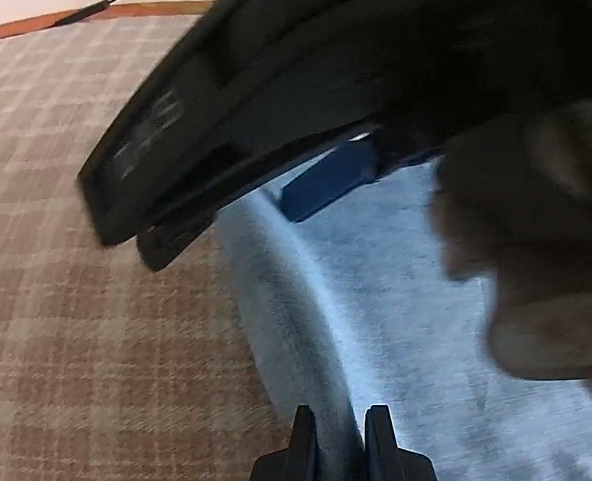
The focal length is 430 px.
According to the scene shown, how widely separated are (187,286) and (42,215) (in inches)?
3.95

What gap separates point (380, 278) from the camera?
0.201 metres

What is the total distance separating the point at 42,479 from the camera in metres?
0.123

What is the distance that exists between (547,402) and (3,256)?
0.932 feet

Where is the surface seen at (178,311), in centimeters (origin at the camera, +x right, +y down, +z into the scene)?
(-5.3, 3.0, 18.4)

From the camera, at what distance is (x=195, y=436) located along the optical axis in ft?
0.486

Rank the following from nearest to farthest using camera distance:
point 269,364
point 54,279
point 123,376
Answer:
point 269,364 < point 123,376 < point 54,279

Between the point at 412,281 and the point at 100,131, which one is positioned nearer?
the point at 412,281

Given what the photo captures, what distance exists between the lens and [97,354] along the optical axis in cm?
16.4

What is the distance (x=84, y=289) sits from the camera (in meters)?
0.184

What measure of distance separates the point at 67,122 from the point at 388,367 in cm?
26.6

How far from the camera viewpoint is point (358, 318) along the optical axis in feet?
0.611

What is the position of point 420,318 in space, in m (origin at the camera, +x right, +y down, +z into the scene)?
(0.058, 0.035, 0.190)

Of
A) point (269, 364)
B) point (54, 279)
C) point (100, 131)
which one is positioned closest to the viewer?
point (269, 364)

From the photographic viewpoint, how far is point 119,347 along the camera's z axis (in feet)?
0.550

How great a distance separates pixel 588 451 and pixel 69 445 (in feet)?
0.768

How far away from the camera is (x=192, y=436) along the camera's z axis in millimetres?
148

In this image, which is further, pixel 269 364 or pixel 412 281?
pixel 412 281

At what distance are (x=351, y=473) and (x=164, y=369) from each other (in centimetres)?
9.1

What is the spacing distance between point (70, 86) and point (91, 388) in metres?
0.264

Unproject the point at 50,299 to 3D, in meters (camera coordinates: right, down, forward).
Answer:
(-0.116, 0.023, 0.177)

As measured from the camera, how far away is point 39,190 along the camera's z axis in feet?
0.729
